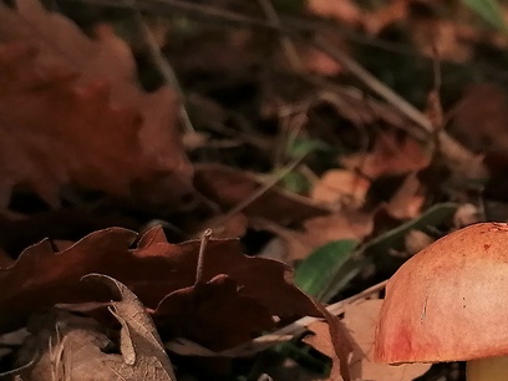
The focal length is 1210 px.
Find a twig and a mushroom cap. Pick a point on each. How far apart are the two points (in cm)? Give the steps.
Twig: at (407, 111), depth ≈ 47.8 cm
Mushroom cap: at (497, 298), depth ≈ 27.9 cm
Offset across the image ≈ 7.4 cm
Depth offset = 47.8 - 27.9 = 19.9 cm
Straight-line distance = sqrt(offset across the image^2 + depth offset^2) = sqrt(7.4^2 + 19.9^2) = 21.2 cm
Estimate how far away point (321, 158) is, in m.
0.485
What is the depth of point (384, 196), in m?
0.452
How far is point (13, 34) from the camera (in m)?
0.391
